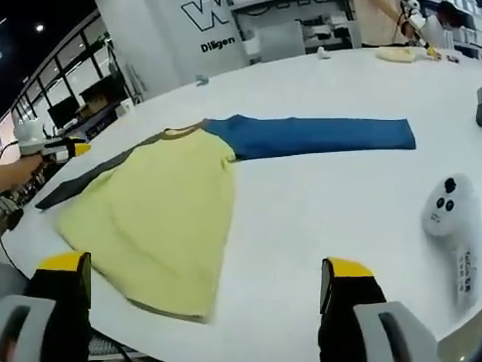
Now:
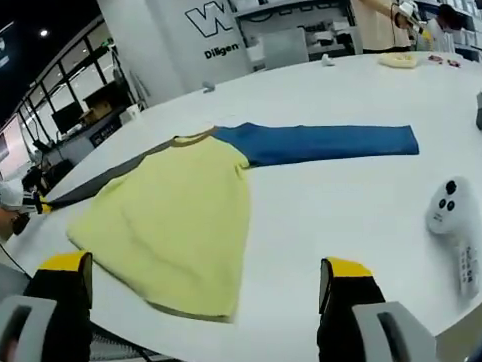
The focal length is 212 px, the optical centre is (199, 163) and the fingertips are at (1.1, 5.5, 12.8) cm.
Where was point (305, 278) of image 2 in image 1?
[292, 275]
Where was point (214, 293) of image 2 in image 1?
[192, 291]
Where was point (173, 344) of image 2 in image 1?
[149, 342]
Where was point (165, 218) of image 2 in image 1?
[149, 212]
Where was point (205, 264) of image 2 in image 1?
[185, 260]
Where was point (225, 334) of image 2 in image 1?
[201, 334]
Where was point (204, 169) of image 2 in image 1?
[191, 162]
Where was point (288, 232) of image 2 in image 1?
[273, 228]
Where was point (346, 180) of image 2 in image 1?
[338, 175]
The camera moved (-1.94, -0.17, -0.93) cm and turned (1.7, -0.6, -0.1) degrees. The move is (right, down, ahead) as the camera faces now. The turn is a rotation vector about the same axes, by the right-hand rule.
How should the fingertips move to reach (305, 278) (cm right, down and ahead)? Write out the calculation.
In image 1: (292, 275)
Lens distortion: too large to triangulate
Depth: about 15.7 cm
Right of the camera: about 9.8 cm
Down from the camera: about 10.7 cm
Offset = (right, down, depth) - fingertips = (9.8, 10.7, 15.7) - (1.1, 5.5, 12.8) = (8.7, 5.2, 2.9) cm
Between the fingers? no
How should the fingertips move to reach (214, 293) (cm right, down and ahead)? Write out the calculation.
In image 1: (192, 291)
Lens distortion: too large to triangulate
Depth: about 17.9 cm
Right of the camera: about 1.5 cm
Down from the camera: about 12.8 cm
Offset = (right, down, depth) - fingertips = (1.5, 12.8, 17.9) - (1.1, 5.5, 12.8) = (0.4, 7.3, 5.1) cm
Between the fingers? no
